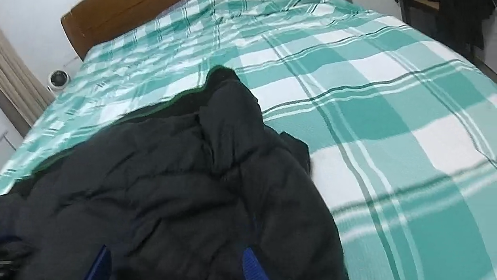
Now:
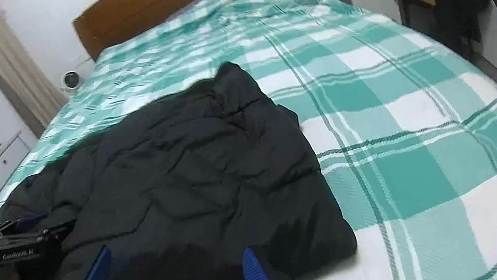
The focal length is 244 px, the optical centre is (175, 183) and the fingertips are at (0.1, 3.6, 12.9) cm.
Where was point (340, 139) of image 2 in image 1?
[363, 184]
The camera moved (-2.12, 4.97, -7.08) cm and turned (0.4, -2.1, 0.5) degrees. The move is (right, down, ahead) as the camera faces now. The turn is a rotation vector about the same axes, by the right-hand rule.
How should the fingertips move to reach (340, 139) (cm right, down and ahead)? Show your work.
Match in image 1: (363, 184)
Lens distortion: too large to triangulate
Depth by eye ≈ 22.3 cm
Right of the camera ≈ 18.4 cm
Down from the camera ≈ -4.8 cm
From the fingertips = (right, down, depth) - fingertips = (18.4, -4.8, 22.3) - (0.1, 3.6, 12.9) = (18.3, -8.4, 9.4) cm
If I closed now, would that point be between the fingertips? no
